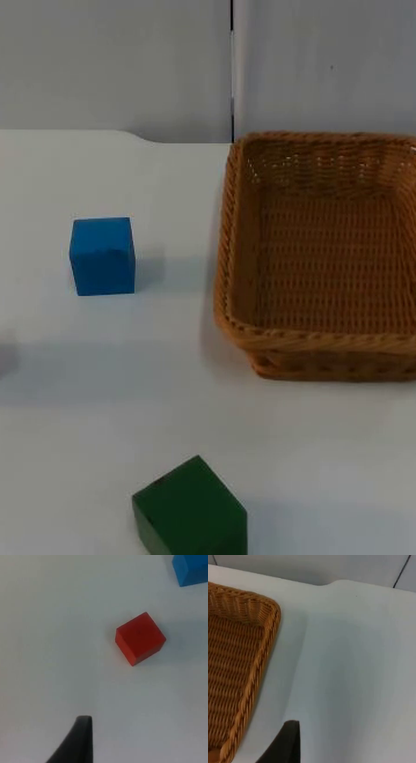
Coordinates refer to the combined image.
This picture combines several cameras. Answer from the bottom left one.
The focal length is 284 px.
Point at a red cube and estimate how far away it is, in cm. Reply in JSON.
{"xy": [140, 638], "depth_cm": 38.3}
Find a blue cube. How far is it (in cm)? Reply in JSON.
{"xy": [196, 562], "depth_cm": 41.6}
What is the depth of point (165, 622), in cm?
44.3
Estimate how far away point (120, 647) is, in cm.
42.1
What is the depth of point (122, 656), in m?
0.428
